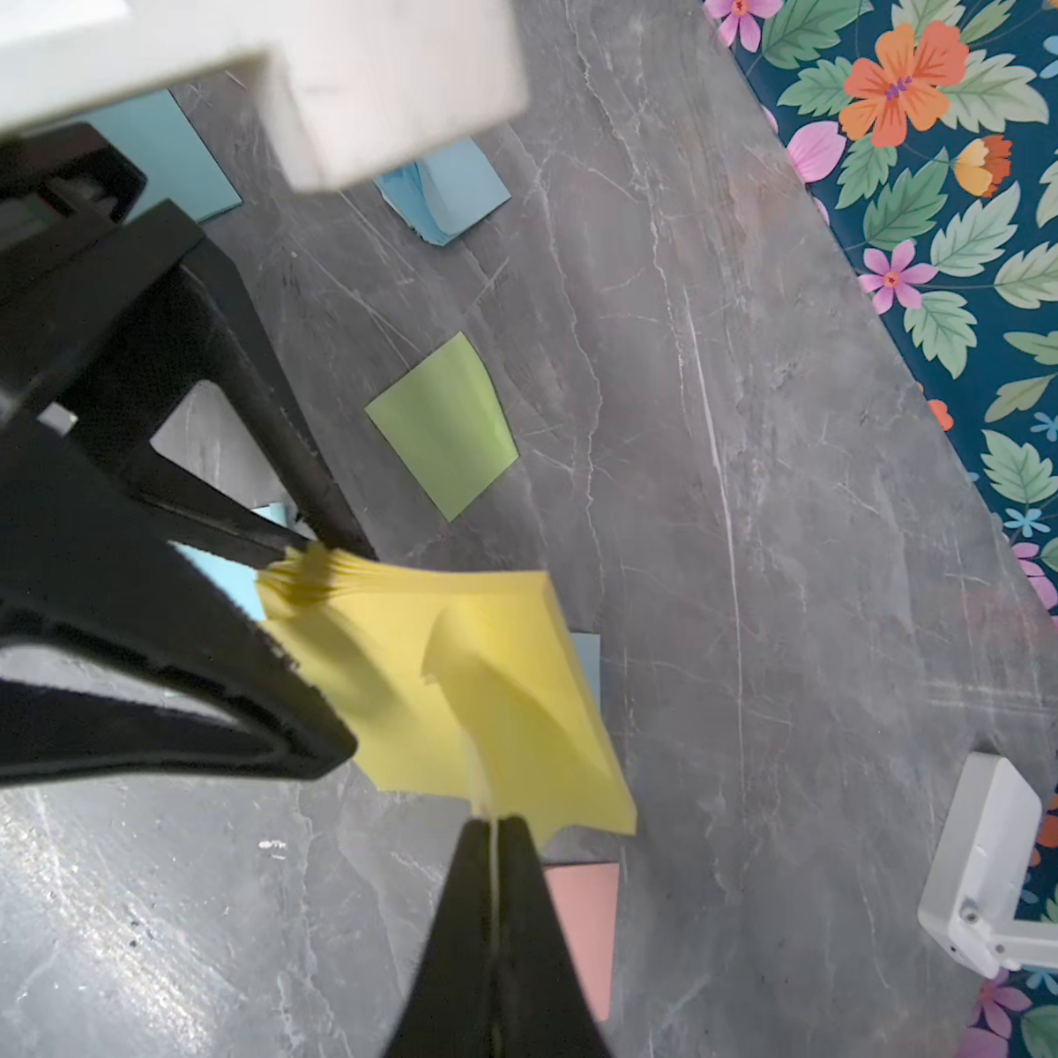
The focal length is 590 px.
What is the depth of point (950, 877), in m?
0.447
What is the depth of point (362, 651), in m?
0.125
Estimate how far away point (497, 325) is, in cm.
36.1
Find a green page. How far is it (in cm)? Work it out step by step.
Pixel: (442, 424)
Opposite edges: (412, 369), (495, 480)
Apparent span = √((495 − 412)² + (480 − 369)²) = 139 px
True span ≈ 7.5 cm
Depth = focal length × true span / apparent span = 590 × 7.5 / 139 = 31.8 cm
